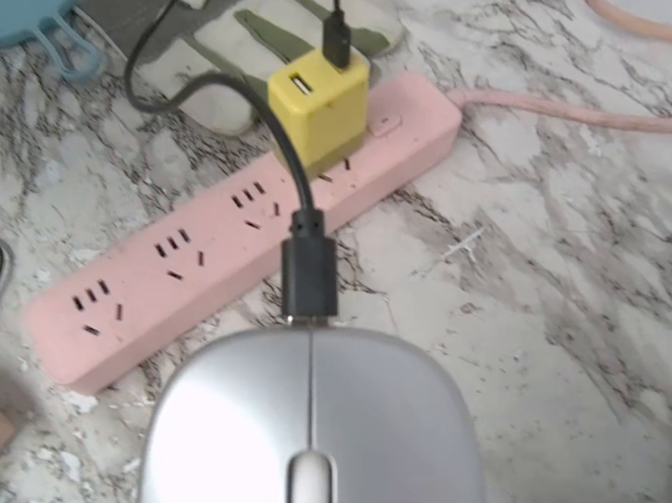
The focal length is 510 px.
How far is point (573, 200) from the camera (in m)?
0.273
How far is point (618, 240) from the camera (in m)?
0.263
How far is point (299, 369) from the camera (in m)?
0.083
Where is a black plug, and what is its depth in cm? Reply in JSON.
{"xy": [344, 59], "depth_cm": 21.1}
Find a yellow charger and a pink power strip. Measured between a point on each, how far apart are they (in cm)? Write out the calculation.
Yellow charger: pixel (318, 97), depth ≈ 21.0 cm
Pink power strip: pixel (177, 270), depth ≈ 23.2 cm
Offset across the image ≈ 9.1 cm
Depth offset = 23.2 - 21.0 = 2.2 cm
Total distance = √(offset across the image² + depth offset²) = √(9.1² + 2.2²) = 9.4 cm
